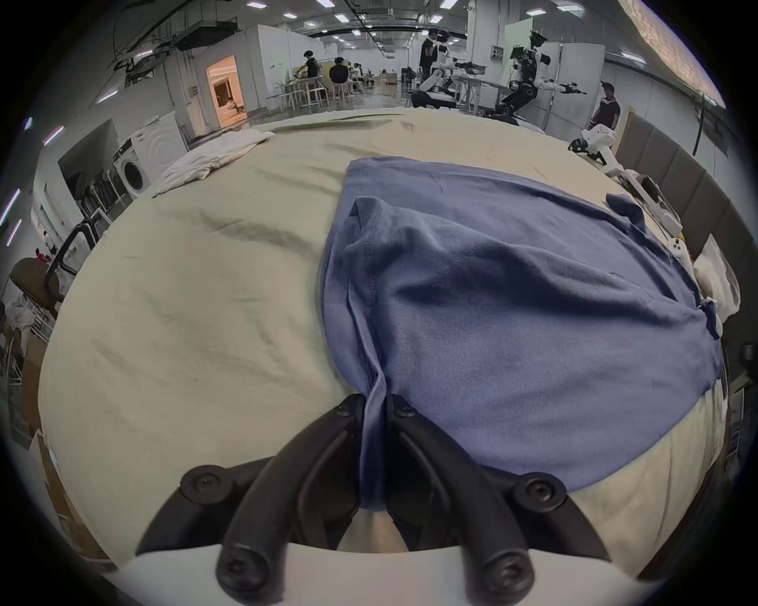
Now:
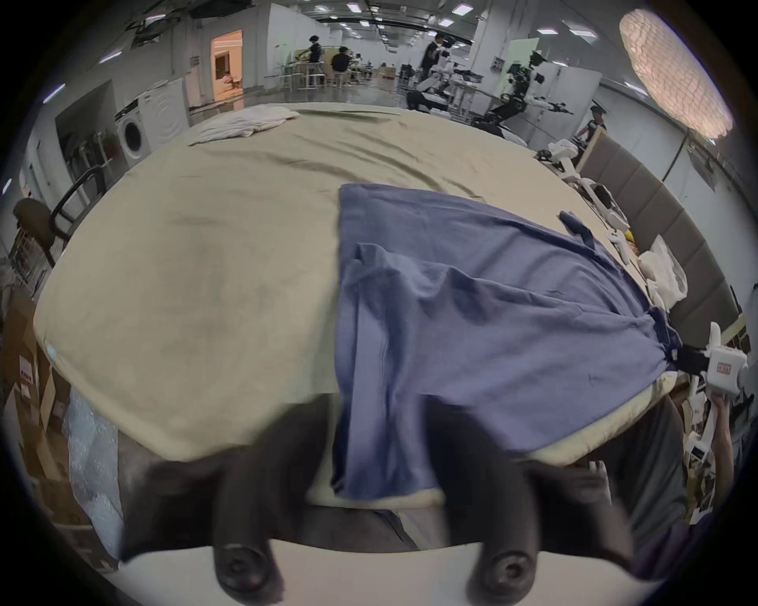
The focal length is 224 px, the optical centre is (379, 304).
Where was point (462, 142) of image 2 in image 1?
[490, 140]
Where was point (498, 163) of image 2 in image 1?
[544, 166]
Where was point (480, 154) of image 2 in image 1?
[519, 155]
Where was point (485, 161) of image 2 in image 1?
[530, 166]
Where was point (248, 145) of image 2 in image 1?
[195, 195]
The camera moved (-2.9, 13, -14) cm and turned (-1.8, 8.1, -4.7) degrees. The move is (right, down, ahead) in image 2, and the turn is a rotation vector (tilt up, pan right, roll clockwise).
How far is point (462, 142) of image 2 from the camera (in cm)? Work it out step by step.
In image 1: (490, 140)
Lens distortion: too large to triangulate
Depth by eye ≈ 50.3 cm
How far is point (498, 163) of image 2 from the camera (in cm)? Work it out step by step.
In image 1: (544, 166)
Lens distortion: too large to triangulate
Depth by eye ≈ 46.1 cm
